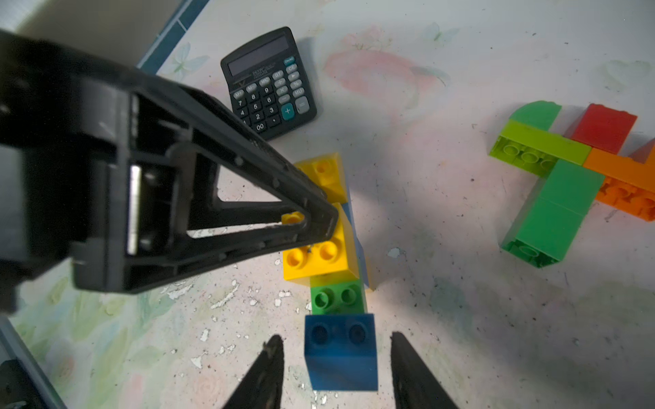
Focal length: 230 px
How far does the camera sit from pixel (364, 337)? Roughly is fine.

4 inches

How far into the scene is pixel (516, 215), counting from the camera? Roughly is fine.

9 inches

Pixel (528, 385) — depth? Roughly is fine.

7 inches

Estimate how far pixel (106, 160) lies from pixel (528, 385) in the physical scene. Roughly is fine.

11 inches

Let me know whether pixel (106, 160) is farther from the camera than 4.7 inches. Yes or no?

No

